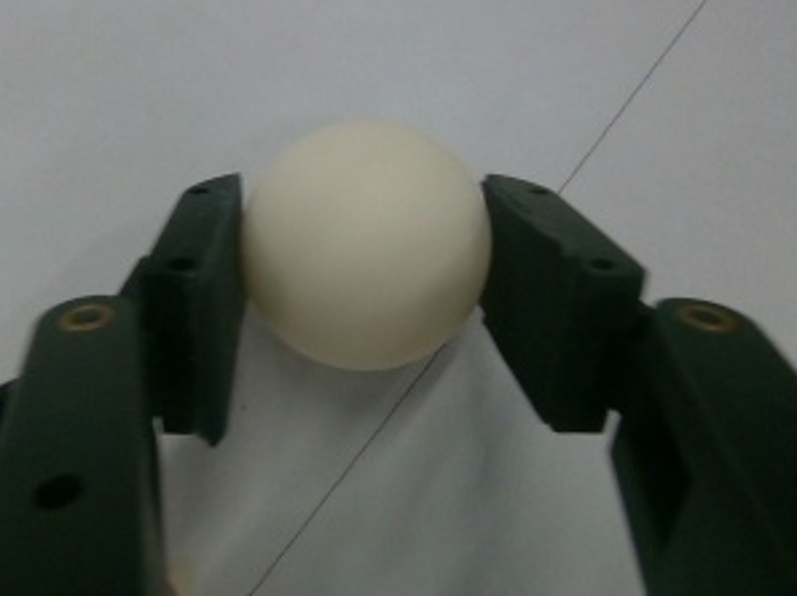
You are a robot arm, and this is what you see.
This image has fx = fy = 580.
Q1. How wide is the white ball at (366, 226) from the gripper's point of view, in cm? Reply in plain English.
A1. About 3.7 cm, judging by the image.

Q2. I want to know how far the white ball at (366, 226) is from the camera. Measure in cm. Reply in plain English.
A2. 8.0 cm, roughly.

